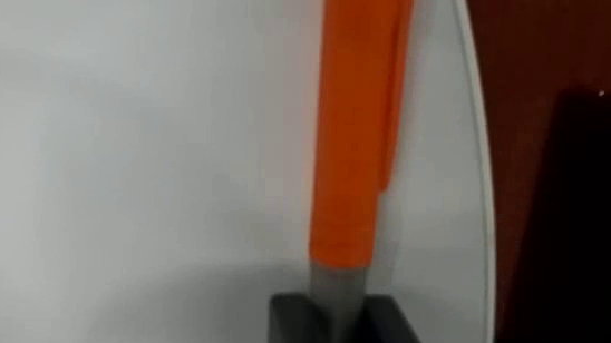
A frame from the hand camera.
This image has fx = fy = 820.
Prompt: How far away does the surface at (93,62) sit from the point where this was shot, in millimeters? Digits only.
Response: 159

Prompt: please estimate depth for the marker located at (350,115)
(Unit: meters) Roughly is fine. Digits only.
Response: 0.14

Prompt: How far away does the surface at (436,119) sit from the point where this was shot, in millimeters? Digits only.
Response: 177

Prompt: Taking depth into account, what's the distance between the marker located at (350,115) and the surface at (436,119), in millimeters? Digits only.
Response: 41

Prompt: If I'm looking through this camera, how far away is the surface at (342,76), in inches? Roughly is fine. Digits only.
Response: 5

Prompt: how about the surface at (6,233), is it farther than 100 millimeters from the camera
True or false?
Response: true

